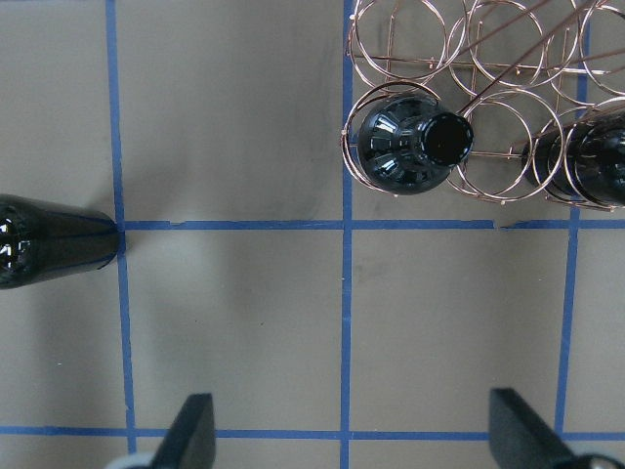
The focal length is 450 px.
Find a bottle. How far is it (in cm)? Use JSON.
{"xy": [413, 141], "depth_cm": 23.9}
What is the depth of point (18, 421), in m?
0.525
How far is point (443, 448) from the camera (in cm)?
51.4
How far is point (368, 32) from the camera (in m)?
0.462
